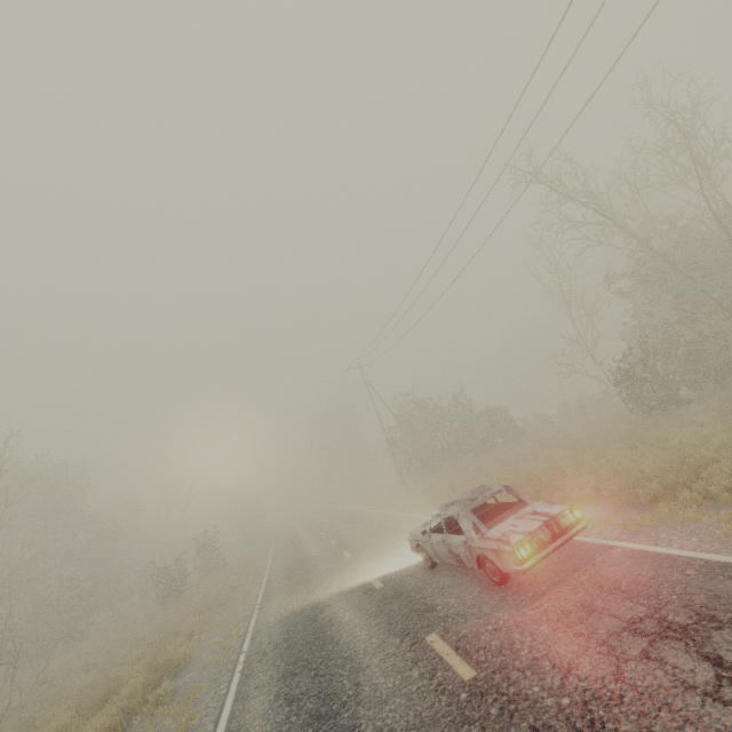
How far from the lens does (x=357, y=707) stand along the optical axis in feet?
16.4

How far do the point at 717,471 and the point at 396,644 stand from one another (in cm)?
677

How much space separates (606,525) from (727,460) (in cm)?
281

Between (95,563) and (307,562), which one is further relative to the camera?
(95,563)

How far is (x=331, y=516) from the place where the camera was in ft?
108

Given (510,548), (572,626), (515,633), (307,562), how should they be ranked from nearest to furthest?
(572,626), (515,633), (510,548), (307,562)

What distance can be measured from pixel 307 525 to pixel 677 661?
33996mm

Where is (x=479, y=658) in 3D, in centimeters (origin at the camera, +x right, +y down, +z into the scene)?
(151, 387, 485)

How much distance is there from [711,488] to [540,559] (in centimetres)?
377

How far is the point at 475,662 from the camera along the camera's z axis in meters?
4.80

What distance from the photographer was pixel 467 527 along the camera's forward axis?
23.1ft

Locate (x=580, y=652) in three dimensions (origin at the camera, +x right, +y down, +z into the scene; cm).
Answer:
(246, 329, 420)

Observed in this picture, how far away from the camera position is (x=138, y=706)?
29.4ft

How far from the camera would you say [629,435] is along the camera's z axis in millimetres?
13586

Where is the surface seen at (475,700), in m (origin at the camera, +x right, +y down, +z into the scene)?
(1.24, 3.81, 4.16)

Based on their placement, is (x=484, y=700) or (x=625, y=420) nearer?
(x=484, y=700)

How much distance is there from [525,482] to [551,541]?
6.20m

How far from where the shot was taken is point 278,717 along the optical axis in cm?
567

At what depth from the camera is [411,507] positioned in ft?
68.0

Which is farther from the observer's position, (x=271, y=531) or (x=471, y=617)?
(x=271, y=531)

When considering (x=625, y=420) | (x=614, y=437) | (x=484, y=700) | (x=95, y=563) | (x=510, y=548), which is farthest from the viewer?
(x=95, y=563)
